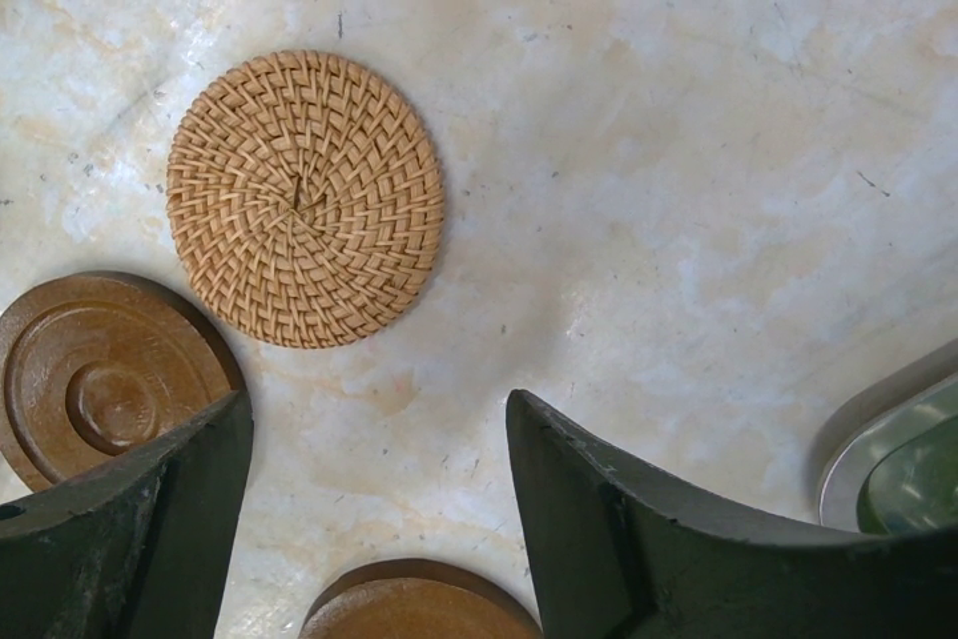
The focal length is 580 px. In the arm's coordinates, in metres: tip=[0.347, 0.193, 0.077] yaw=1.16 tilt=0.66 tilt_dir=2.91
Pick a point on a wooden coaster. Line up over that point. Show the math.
Wooden coaster: at (109, 362)
Where the gripper would land: (405, 344)
Gap right in the image ≈ -0.115 m
Gap up in the image ≈ -0.012 m
Image right, in the arm's axes = (cos(yaw), sin(yaw)) = (cos(1.16), sin(1.16)) = (0.399, 0.917)
Image up, in the arm's axes = (-sin(yaw), cos(yaw)) = (-0.917, 0.399)
Move = gap right × image right + gap up × image up = -0.115 × (0.399, 0.917) + (-0.012) × (-0.917, 0.399) = (-0.035, -0.110) m
Target = tip + move = (0.347, 0.193) + (-0.035, -0.110) = (0.312, 0.083) m
Length of the move = √((-0.035)² + (-0.110)²) = 0.115 m
Lined up before the move (within 0.02 m)? 0.115 ≥ 0.02, so no
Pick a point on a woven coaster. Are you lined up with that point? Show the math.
Woven coaster: at (305, 207)
Where the gripper would land: (405, 344)
Gap right in the image ≈ -0.033 m
Gap up in the image ≈ 0.048 m
Image right, in the arm's axes = (cos(yaw), sin(yaw)) = (cos(1.16), sin(1.16)) = (0.399, 0.917)
Image up, in the arm's axes = (-sin(yaw), cos(yaw)) = (-0.917, 0.399)
Move = gap right × image right + gap up × image up = -0.033 × (0.399, 0.917) + 0.048 × (-0.917, 0.399) = (-0.057, -0.011) m
Target = tip + move = (0.347, 0.193) + (-0.057, -0.011) = (0.290, 0.182) m
Length of the move = √((-0.057)² + (-0.011)²) = 0.058 m
Lined up (within 0.02 m)? 0.058 ≥ 0.02, so no
